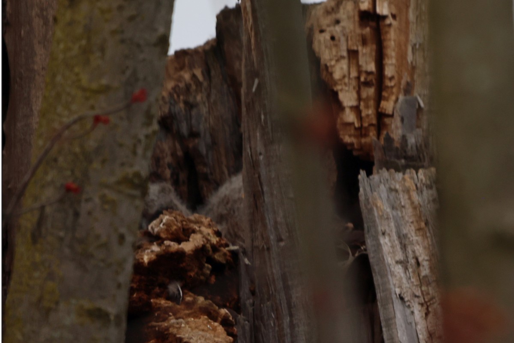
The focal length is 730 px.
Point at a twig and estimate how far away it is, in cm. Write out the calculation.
Location: (48, 149)
Endpoints: (2, 227), (131, 100)
Span in pixels = √((131 − 2)² + (227 − 100)²) = 181 px
Actual span ≈ 27.0 cm
Depth = focal length × actual span / span in pixels = 730 × 27.0 / 181 = 108.9 cm
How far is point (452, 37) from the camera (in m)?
0.98
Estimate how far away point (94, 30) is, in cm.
109.9
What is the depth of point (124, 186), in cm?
109.9
